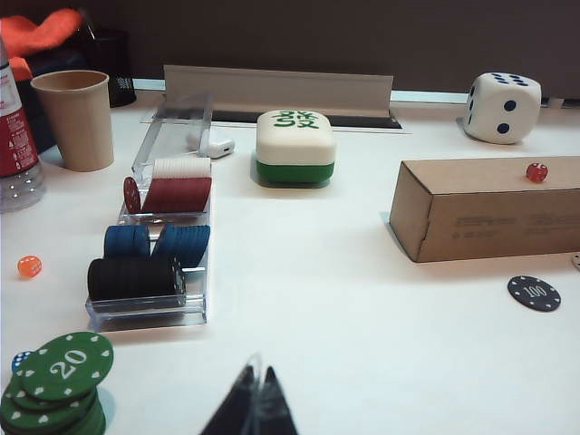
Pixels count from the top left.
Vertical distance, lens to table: 22.2 cm
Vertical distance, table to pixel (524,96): 6.9 cm
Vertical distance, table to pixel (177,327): 0.0 cm
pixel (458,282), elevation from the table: 0.0 cm
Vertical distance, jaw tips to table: 13.8 cm
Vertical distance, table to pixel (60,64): 8.9 cm
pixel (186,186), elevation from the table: 3.5 cm
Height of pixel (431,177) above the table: 6.7 cm
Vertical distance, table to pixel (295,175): 1.7 cm
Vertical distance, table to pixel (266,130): 5.8 cm
